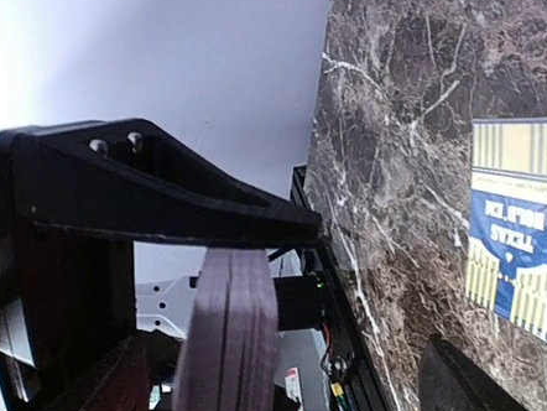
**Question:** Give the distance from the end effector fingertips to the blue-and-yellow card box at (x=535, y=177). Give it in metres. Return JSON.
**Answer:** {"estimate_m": 0.124}

